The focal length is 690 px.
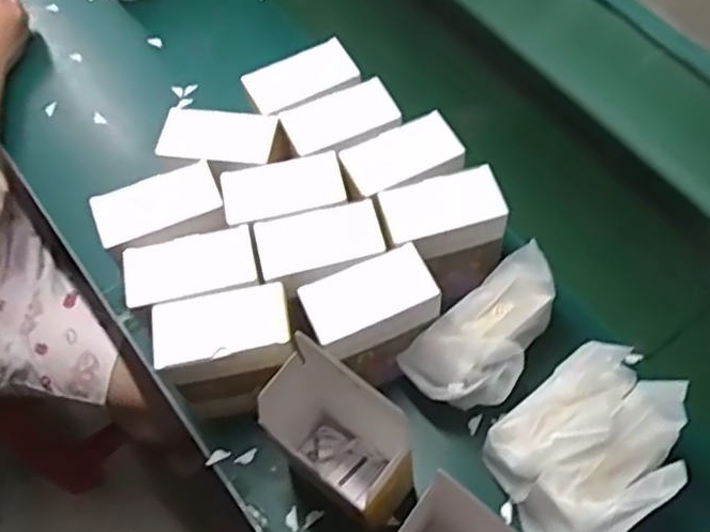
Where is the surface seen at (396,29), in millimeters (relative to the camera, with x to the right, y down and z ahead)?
(69, -381, 1114)

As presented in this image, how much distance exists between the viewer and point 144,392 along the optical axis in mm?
1014

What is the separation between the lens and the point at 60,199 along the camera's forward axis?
1053 mm

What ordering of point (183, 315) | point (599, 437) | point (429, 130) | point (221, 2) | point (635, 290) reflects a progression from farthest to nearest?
1. point (221, 2)
2. point (635, 290)
3. point (429, 130)
4. point (183, 315)
5. point (599, 437)

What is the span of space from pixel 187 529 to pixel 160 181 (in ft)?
3.07

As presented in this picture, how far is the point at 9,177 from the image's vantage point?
1.07 meters

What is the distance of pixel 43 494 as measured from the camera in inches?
56.37

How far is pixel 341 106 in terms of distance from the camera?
2.484 ft

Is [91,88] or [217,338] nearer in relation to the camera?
[217,338]

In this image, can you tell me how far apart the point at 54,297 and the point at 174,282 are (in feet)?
1.46

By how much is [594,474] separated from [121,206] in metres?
0.52

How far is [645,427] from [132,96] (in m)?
0.79

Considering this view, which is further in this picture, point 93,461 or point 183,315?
point 93,461

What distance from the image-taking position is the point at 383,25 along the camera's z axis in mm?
1109

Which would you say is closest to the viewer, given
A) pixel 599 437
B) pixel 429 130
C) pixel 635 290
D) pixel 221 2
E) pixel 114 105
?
pixel 599 437

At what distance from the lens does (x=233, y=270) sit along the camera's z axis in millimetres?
670

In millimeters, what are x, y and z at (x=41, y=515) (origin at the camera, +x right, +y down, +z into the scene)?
(-609, 489, 1428)

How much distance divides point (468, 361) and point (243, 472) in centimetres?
27.0

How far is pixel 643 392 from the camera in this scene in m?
0.63

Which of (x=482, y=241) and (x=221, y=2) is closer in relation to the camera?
(x=482, y=241)

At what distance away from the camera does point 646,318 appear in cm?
81.1

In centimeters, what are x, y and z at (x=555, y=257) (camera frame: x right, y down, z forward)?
(25.1, -1.1, 84.5)

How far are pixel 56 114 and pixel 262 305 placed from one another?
1.776 ft
